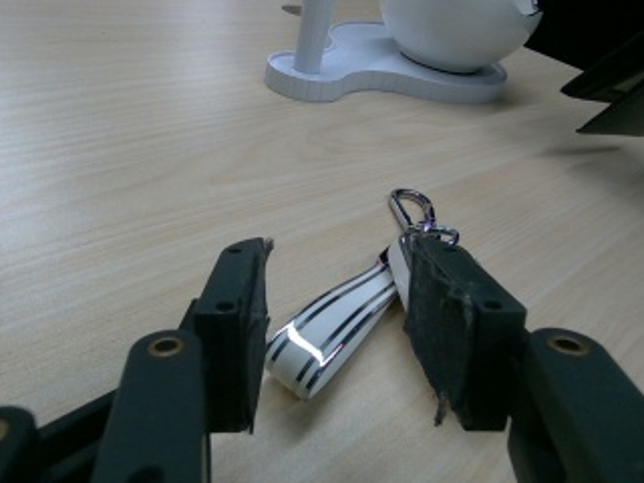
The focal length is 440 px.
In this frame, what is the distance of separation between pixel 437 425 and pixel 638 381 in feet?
0.316

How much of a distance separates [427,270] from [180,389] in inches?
2.13

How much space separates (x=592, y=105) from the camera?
433mm

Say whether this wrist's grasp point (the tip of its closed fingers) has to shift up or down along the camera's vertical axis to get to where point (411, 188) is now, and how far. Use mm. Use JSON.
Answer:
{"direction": "up", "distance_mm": 37}

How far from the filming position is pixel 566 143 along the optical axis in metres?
0.344

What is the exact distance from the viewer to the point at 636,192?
0.301m

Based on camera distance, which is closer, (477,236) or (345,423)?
(345,423)

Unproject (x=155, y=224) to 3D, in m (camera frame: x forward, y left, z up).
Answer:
(0.181, 0.070, 0.007)

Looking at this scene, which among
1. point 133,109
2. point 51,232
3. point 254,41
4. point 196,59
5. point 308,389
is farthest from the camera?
point 254,41

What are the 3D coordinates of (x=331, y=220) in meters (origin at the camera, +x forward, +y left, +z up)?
(0.208, -0.004, 0.010)

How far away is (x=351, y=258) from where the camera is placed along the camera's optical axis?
0.625ft

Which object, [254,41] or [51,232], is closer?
[51,232]

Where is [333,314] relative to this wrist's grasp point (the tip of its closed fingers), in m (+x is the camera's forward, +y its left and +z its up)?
(0.024, 0.001, -0.016)

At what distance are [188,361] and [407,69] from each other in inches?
13.67

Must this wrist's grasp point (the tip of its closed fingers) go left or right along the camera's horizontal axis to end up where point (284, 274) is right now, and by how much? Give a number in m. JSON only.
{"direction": "left", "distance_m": 0.020}

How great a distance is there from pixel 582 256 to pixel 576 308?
0.045 meters

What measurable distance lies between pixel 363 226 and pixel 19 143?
171 millimetres

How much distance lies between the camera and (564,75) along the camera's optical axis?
1.661 feet

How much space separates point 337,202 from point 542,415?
6.48 inches

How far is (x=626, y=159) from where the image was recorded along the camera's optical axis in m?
0.344

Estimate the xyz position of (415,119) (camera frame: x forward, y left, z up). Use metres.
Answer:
(0.320, -0.068, 0.088)

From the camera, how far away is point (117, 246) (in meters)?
0.168

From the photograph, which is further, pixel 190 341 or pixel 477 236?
pixel 477 236

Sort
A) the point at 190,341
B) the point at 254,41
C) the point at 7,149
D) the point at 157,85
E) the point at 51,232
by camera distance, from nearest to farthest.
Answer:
the point at 190,341 < the point at 51,232 < the point at 7,149 < the point at 157,85 < the point at 254,41

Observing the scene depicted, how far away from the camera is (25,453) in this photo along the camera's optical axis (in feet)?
0.171

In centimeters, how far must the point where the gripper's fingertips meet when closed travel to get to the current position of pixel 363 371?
5.1

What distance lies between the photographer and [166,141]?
23.2 centimetres
